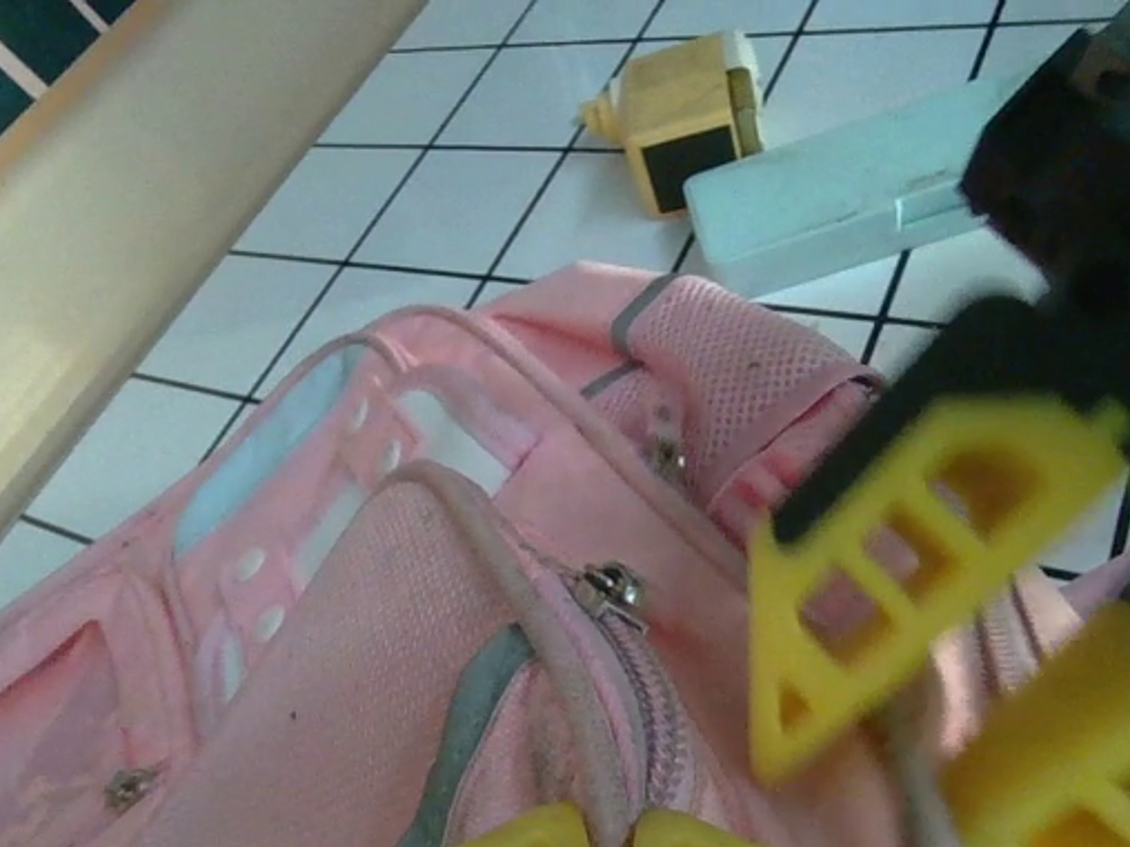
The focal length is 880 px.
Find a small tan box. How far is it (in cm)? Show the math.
Location: (692, 121)
Opposite edges: (625, 159), (755, 62)
Size in pixels = sqrt((755 - 625)**2 + (159 - 62)**2) = 162 px
Physical size ~ 7.4 cm
Distance from the camera = focal length * physical size / size in pixels = 880 * 7.4 / 162 = 40.2 cm
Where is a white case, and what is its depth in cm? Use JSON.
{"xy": [835, 203], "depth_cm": 36.7}
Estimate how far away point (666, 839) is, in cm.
8.3
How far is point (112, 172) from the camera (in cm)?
50.6
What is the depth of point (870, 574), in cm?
10.6
